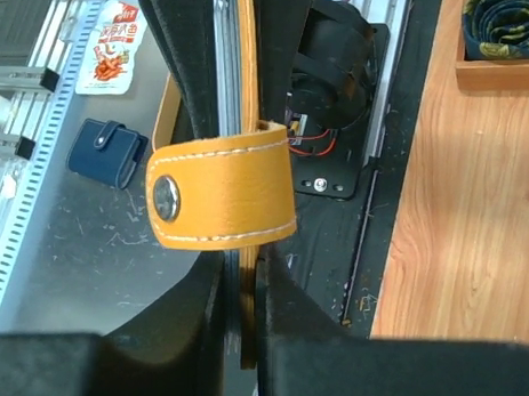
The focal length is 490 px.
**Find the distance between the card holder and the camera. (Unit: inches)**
24.7 in

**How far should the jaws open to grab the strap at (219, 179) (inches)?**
1.3 in

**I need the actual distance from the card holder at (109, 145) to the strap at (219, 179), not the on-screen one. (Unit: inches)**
22.1 in

